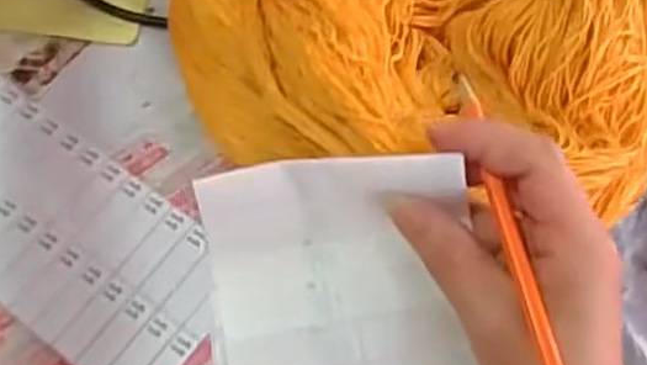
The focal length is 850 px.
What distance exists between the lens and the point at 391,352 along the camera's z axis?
32.9 cm

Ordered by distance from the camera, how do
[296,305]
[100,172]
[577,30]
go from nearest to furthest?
[296,305], [577,30], [100,172]

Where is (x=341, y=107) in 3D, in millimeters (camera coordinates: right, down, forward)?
(10, -38, 430)

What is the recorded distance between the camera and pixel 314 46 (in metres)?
0.432

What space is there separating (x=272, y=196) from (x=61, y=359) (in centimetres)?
20.8

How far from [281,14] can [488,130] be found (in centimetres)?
18.3

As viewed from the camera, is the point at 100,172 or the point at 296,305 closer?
the point at 296,305

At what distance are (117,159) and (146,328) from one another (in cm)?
10.6

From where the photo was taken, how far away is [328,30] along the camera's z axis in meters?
0.432

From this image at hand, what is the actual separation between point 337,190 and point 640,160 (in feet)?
0.695

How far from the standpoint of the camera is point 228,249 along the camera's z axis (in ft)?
1.083

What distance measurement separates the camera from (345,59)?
1.420ft

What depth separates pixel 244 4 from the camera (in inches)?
18.30

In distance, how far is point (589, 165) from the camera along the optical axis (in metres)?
0.428

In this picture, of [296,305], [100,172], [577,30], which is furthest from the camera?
[100,172]

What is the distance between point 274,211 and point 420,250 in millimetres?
59

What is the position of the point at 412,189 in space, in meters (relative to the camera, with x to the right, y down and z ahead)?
(0.034, 0.003, 0.318)

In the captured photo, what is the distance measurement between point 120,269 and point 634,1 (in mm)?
324

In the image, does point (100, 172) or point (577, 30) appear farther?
point (100, 172)

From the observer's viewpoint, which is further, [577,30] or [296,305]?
[577,30]

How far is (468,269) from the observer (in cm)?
31.2

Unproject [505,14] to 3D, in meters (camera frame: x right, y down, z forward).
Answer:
(0.100, -0.092, 0.457)

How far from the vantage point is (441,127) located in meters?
0.309
